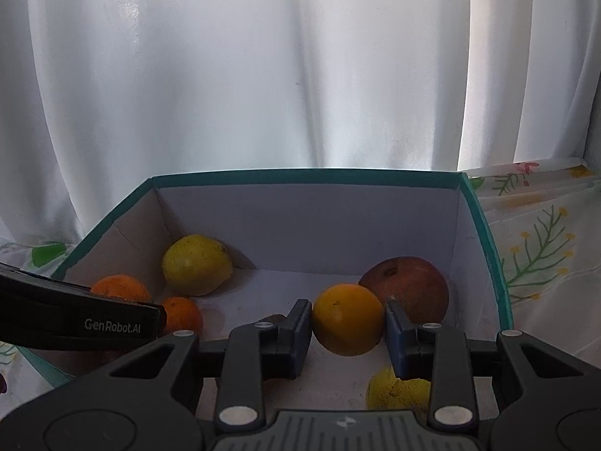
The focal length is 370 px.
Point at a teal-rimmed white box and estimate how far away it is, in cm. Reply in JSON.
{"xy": [298, 231], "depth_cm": 31.6}
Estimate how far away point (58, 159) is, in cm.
32.2
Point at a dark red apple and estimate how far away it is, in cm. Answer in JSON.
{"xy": [412, 282], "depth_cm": 24.9}
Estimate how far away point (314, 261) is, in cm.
33.2
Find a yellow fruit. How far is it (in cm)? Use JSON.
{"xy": [195, 264], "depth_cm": 29.8}
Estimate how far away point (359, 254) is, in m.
0.320
